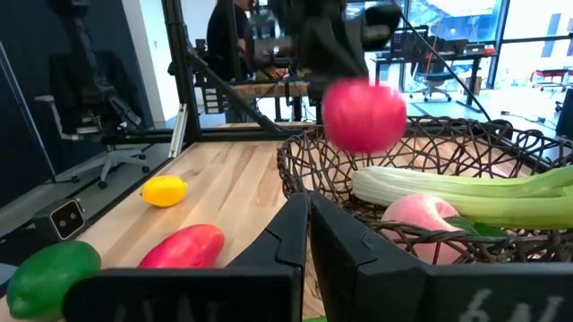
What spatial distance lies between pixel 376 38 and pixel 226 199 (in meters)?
0.329

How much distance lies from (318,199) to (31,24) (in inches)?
141.95

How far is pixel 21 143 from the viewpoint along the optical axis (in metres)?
2.542

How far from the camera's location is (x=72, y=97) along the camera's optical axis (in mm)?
2315

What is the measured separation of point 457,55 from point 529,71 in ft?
3.143

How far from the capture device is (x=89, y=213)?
0.459 m

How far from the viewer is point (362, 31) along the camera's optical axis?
315 millimetres

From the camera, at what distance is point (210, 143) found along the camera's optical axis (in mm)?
781

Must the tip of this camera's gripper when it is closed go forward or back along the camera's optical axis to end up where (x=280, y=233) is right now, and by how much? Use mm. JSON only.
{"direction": "back", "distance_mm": 37}

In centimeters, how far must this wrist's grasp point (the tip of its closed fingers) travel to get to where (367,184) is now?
23.1

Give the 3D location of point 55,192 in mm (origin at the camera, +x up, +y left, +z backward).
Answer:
(-273, 2021, -2537)

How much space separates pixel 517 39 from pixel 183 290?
5.248m

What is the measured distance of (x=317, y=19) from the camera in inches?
11.73

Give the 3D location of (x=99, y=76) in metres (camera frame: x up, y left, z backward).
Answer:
(0.226, 0.493, -0.766)

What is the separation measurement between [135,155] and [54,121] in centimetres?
78.6

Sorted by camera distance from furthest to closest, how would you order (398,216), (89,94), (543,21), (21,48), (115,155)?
(543,21), (115,155), (21,48), (89,94), (398,216)

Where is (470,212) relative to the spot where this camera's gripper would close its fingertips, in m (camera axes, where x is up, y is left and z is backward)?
(-0.025, -0.149, -0.141)

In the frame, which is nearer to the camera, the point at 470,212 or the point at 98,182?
the point at 470,212

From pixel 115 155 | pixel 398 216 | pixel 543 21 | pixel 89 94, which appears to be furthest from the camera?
pixel 543 21

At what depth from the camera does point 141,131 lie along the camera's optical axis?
840 mm

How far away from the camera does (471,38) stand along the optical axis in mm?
4044

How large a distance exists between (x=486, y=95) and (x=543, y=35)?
92.4cm

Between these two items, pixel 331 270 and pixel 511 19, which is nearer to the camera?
pixel 331 270

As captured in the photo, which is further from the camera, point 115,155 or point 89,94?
point 115,155

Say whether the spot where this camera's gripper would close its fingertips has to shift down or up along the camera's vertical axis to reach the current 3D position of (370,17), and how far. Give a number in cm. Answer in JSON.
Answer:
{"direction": "up", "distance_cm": 18.4}

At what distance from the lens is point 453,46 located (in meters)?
4.114

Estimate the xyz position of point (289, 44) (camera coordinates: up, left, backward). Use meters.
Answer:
(0.129, -0.004, -0.319)
